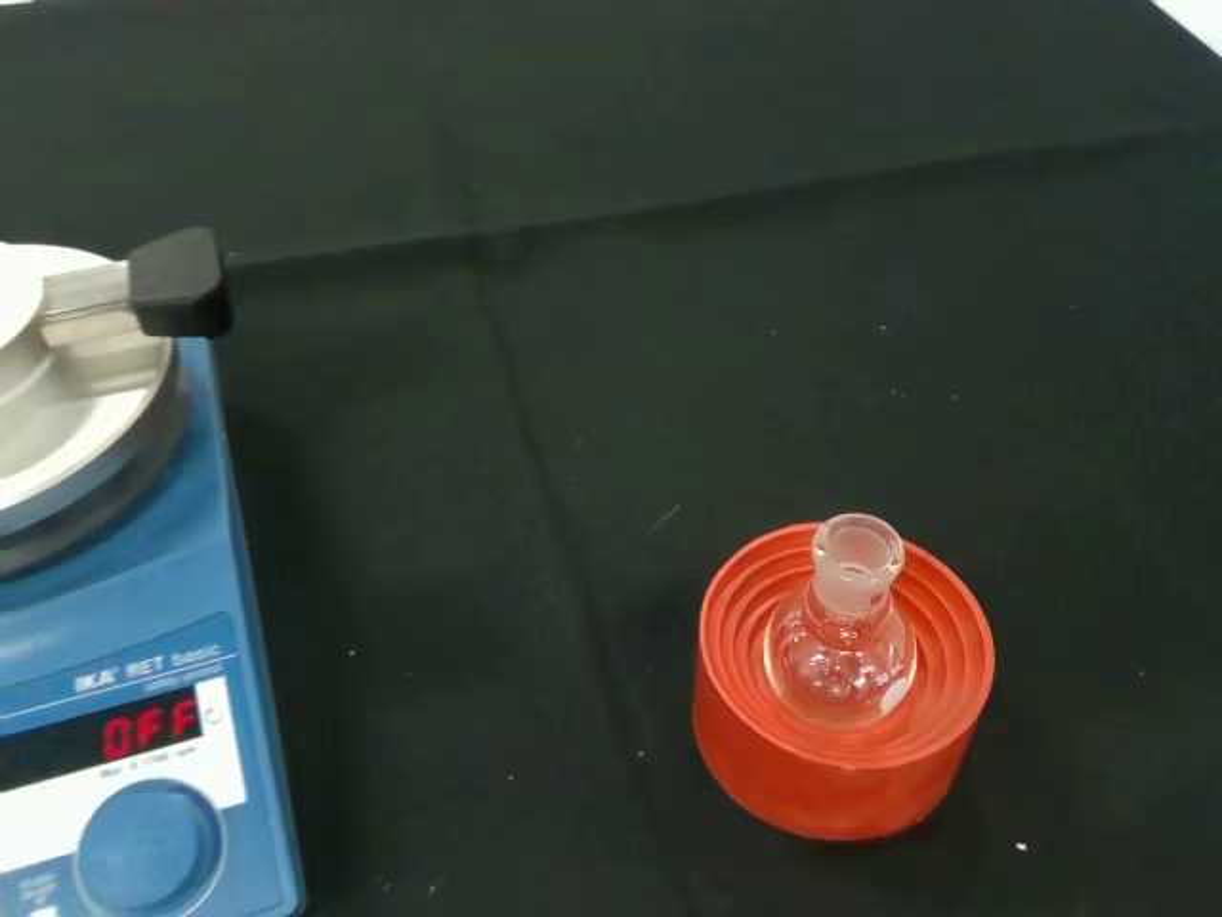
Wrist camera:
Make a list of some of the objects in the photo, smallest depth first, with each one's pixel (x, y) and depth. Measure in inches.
- blue hotplate stirrer: [142, 774]; 13.7 in
- red flask stand: [797, 776]; 14.0 in
- glass round-bottom flask: [839, 650]; 14.2 in

